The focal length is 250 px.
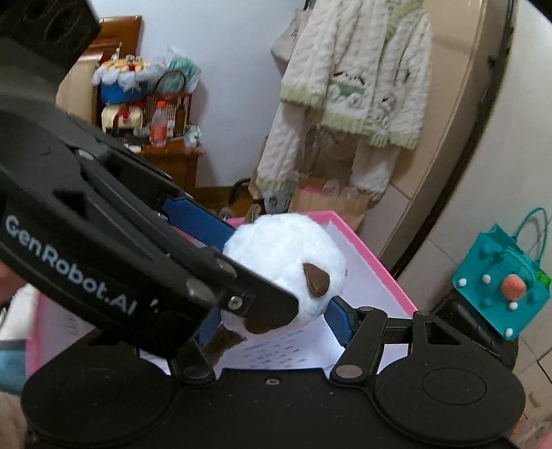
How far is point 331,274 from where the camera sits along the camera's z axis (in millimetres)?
134

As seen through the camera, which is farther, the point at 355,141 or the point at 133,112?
the point at 355,141

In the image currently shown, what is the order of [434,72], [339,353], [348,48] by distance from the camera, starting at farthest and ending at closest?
[434,72] > [348,48] > [339,353]

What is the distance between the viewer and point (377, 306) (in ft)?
0.762

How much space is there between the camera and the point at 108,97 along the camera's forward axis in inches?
29.37

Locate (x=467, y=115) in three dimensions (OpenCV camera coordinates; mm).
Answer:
(812, -512, 736)

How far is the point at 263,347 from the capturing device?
0.840 feet

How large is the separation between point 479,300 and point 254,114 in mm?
1340

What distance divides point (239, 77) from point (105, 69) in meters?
0.678

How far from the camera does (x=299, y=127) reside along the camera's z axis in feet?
2.609

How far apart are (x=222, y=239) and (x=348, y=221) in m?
0.979

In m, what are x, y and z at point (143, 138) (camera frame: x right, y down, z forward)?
(-0.506, -0.398, 0.866)

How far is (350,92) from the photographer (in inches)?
26.61

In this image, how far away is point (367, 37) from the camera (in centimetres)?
56.6

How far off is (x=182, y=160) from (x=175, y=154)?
3.8 cm

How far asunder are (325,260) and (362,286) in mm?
135

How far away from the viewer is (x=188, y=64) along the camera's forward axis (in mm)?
882

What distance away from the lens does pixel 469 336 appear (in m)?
0.547

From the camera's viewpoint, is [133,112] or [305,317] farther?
[133,112]

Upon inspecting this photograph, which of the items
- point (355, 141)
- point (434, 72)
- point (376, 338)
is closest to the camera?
point (376, 338)

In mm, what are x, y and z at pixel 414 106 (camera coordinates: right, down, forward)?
(518, -481, 735)

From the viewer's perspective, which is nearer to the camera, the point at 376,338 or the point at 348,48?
the point at 376,338

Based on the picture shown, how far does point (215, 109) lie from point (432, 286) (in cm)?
130.4
